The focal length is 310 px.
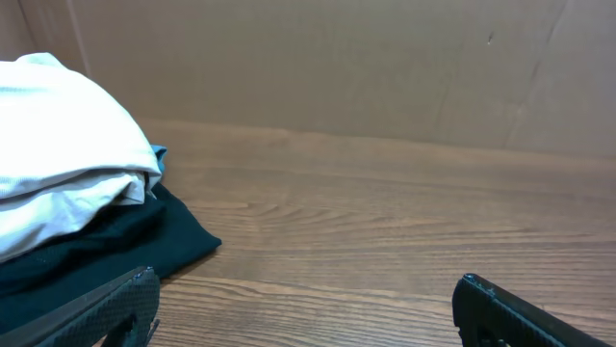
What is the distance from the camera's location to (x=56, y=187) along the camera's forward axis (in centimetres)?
22.8

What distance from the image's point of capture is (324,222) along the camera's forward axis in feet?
1.254

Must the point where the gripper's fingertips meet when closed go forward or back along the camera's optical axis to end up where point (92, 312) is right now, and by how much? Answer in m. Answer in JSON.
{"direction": "back", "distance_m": 0.028}

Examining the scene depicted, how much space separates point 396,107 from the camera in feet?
1.941

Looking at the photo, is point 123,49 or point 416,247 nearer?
point 416,247

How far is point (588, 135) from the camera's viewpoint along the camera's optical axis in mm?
605

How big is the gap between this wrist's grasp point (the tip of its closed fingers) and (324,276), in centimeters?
22.6

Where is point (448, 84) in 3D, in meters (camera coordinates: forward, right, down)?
(0.568, 0.253, -0.164)

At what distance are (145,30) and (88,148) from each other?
0.380 metres

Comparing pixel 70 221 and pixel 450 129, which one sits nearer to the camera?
pixel 70 221

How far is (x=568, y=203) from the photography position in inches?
18.14

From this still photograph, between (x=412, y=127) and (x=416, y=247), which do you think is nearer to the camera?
(x=416, y=247)

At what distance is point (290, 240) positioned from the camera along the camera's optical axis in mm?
350

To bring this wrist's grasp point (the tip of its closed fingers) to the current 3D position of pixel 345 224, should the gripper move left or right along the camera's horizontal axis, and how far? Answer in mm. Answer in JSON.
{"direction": "right", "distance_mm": 44}

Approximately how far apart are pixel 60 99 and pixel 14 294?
0.172 metres

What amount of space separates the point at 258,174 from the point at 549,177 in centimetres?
49.0

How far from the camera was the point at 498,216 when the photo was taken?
1.379 feet

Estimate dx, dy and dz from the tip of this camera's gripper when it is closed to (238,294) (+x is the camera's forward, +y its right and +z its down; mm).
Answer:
(188, -64, 75)

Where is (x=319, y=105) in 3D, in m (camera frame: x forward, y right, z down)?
(0.595, 0.018, -0.131)

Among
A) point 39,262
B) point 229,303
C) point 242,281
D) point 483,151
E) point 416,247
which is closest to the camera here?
point 39,262

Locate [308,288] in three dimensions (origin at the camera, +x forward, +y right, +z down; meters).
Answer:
(0.295, -0.001, 0.108)

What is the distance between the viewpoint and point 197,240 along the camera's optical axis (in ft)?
1.017

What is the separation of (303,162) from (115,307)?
17.20 inches

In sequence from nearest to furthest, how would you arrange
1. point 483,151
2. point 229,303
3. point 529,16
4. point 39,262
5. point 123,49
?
point 39,262 < point 229,303 < point 529,16 < point 123,49 < point 483,151

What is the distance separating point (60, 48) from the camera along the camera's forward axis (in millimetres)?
557

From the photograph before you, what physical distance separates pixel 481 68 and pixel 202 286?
566 millimetres

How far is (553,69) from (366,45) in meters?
0.340
